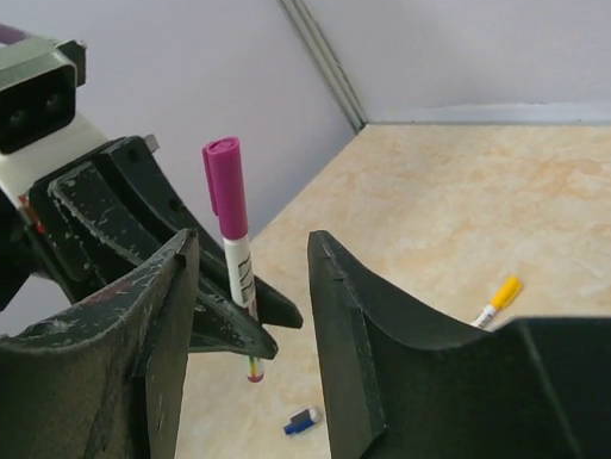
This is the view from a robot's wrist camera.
Prompt: With the photo rotated by two full turns, is the purple cap at (223, 163) to the left or right of the yellow cap at (511, 286)?
Response: left

Prompt: If a tracker's offset is estimated x minus true x (rightward positive), and it put the estimate on the yellow cap at (511, 286) when the truth was the purple cap at (223, 163), is the offset positive or negative?
Response: positive

Prompt: Under the rule 'ignore the purple cap at (223, 163) unless it is the farther of it and the yellow cap at (511, 286) from the lens', is the purple cap at (223, 163) ignored?
Response: yes

